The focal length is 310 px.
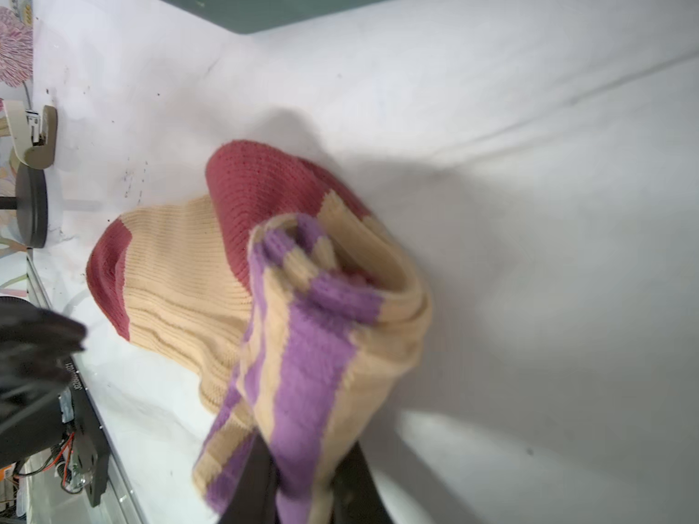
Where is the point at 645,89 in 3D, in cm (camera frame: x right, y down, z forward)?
(5.0, -2.8, 6.0)

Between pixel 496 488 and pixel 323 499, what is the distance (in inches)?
1.68

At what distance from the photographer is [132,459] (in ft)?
0.722

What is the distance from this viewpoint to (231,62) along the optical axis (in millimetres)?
117

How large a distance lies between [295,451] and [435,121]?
77 mm

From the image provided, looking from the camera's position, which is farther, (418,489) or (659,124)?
(418,489)

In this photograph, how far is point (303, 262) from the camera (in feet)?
0.196

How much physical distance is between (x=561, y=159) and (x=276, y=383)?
0.230ft

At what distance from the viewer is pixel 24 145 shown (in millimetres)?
281

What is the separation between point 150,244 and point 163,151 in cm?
5.4

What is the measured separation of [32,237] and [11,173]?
0.530 ft

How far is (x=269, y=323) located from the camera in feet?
0.197

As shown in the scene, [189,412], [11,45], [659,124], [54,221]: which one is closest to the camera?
[659,124]

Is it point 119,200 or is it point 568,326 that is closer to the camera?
point 568,326

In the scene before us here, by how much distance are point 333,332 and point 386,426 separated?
2.30 inches

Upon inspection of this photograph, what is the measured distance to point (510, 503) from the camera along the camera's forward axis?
8.2 cm

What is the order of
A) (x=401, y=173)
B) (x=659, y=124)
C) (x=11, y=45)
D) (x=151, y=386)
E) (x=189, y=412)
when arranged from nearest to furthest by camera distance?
(x=659, y=124) → (x=401, y=173) → (x=189, y=412) → (x=151, y=386) → (x=11, y=45)

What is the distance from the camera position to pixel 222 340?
112 millimetres

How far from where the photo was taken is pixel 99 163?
21.7 cm

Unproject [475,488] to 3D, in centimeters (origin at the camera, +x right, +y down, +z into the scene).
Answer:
(3.0, 5.3, 8.6)

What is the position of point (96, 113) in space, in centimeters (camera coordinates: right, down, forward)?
(-20.2, -11.1, 21.4)

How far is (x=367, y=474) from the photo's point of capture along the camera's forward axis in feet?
0.230

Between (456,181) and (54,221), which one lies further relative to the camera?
(54,221)
